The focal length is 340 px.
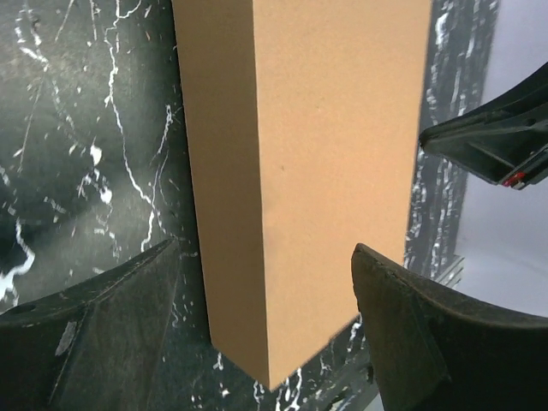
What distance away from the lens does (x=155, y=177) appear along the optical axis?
0.19m

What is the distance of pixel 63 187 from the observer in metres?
0.16

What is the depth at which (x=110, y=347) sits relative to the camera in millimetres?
86

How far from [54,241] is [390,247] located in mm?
249

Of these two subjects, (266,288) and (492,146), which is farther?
(492,146)

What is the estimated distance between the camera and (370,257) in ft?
0.40

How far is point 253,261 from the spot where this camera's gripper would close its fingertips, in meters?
0.04

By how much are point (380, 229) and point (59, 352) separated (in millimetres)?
245

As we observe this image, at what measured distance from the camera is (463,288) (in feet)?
2.49

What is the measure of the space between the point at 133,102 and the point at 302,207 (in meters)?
0.11

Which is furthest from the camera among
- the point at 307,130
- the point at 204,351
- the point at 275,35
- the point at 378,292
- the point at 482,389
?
the point at 204,351

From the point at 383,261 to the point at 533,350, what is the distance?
6.8 cm

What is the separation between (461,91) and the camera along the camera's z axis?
0.51 m

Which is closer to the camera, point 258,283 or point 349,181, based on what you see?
point 258,283

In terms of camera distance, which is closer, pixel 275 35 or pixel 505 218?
pixel 275 35

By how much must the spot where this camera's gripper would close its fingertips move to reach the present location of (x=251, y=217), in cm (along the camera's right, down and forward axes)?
(-0.7, -1.4, 2.8)

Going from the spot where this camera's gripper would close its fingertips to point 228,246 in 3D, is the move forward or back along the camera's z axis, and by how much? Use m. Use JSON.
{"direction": "forward", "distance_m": 0.048}

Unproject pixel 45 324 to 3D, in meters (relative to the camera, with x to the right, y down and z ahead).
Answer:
(-0.041, 0.021, 0.061)

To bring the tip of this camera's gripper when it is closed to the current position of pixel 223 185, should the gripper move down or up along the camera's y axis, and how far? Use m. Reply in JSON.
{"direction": "up", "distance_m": 0.031}

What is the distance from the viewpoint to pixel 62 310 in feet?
0.24

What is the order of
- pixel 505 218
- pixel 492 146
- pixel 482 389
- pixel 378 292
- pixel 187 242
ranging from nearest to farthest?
1. pixel 482 389
2. pixel 378 292
3. pixel 187 242
4. pixel 492 146
5. pixel 505 218

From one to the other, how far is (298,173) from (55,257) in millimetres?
131

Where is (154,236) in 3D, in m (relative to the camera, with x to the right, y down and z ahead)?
(-0.068, 0.017, 0.201)

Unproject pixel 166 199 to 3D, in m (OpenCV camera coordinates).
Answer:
(-0.061, -0.005, 0.201)

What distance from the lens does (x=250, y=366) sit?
0.722 ft

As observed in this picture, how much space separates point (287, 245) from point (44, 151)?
12.9cm

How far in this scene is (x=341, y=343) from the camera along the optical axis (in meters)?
0.41
